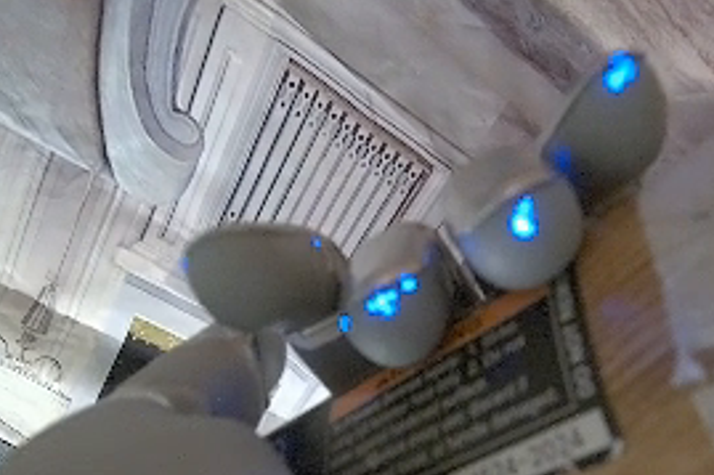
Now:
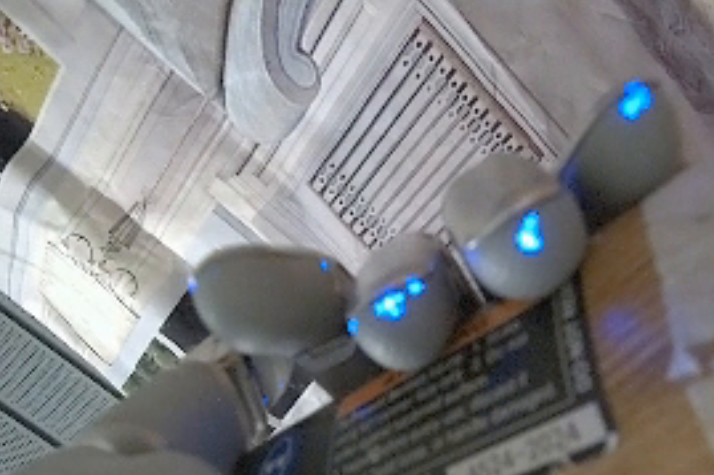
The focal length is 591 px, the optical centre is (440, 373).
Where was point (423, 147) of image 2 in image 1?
[317, 180]
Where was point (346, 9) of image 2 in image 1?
[213, 63]
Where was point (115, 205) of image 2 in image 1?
[22, 295]
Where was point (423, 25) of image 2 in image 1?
[291, 65]
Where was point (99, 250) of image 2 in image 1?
[15, 344]
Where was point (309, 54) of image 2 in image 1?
[186, 112]
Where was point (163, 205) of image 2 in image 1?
[72, 284]
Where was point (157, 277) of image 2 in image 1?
[82, 356]
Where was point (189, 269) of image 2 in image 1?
[112, 341]
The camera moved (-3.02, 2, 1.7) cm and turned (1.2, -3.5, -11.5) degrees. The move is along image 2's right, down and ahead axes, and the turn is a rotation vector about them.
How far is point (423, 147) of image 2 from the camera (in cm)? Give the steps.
Same point in image 1: (317, 180)
Lens distortion: small, but non-square pixels can throw off triangulation
Depth: about 52.8 cm
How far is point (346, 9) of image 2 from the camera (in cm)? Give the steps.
Same point in image 1: (213, 63)
Lens distortion: small, but non-square pixels can throw off triangulation
Depth: about 48.0 cm
